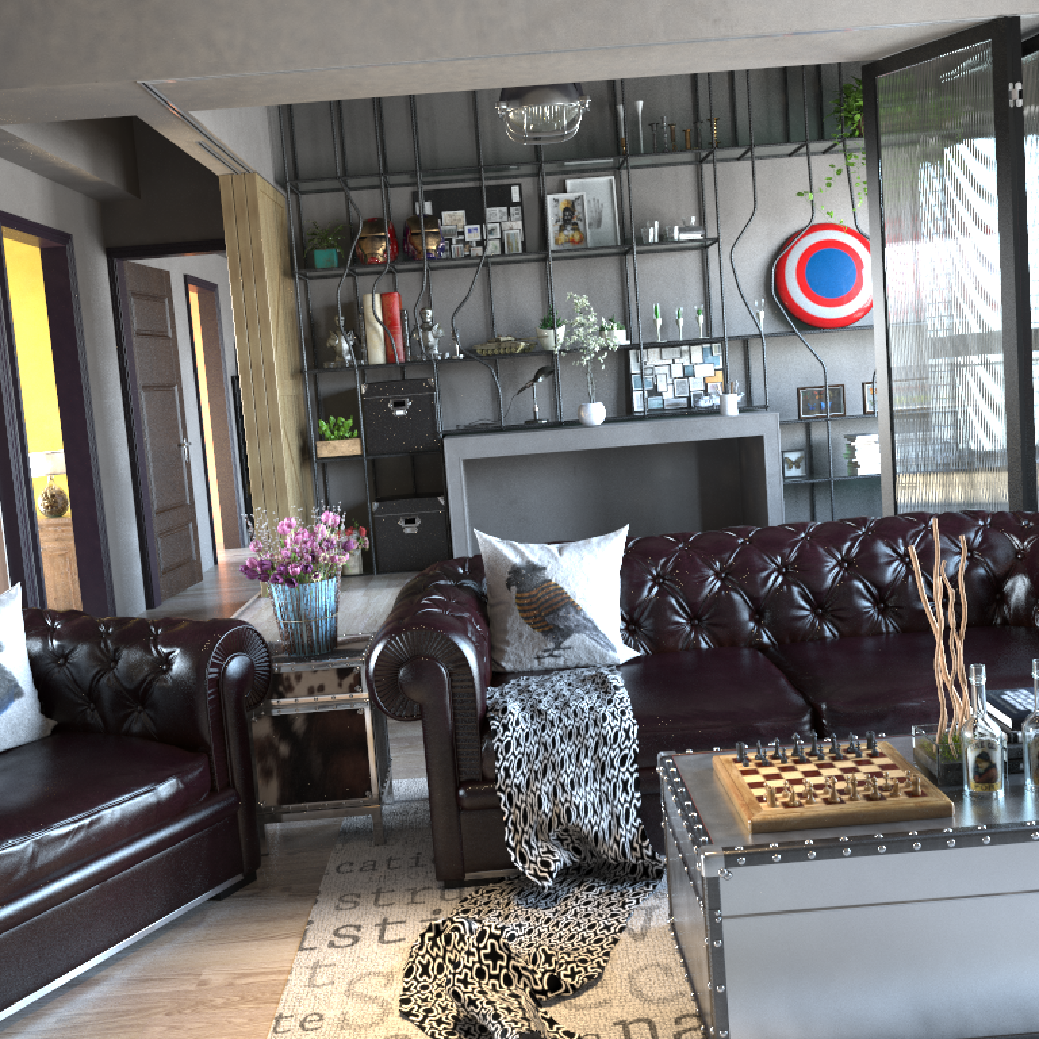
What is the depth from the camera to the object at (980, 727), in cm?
257.8
